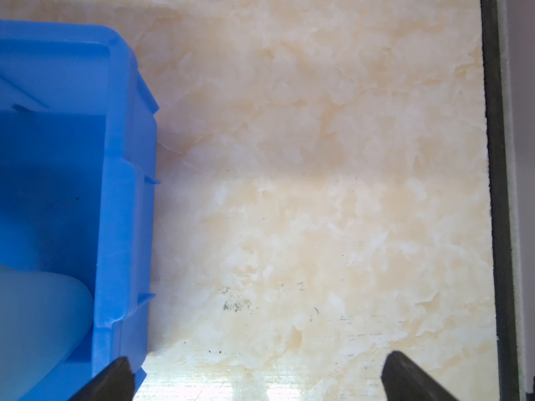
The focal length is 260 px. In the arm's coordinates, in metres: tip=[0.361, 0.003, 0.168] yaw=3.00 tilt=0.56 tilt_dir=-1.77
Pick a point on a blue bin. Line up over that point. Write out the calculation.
Blue bin: pixel (28, 101)
Going straight down, the gripper lands at: (250, 292)
Offset right in the image ~ -0.196 m
Offset up in the image ~ 0.161 m
Image right, in the arm's axes = (cos(yaw), sin(yaw)) = (cos(3.00), sin(3.00)) = (-0.990, 0.141)
Image up, in the arm's axes = (-sin(yaw), cos(yaw)) = (-0.141, -0.990)
Move = offset right * image right + offset up * image up = -0.196 * (-0.990, 0.141) + 0.161 * (-0.141, -0.990) = (0.171, -0.187) m
New position = tip + move = (0.361, 0.003) + (0.171, -0.187) = (0.532, -0.184) m
Distance to move = sqrt(0.171**2 + (-0.187)**2) = 0.253 m
Already lined up (within 0.02 m)? 0.253 >= 0.02, so no
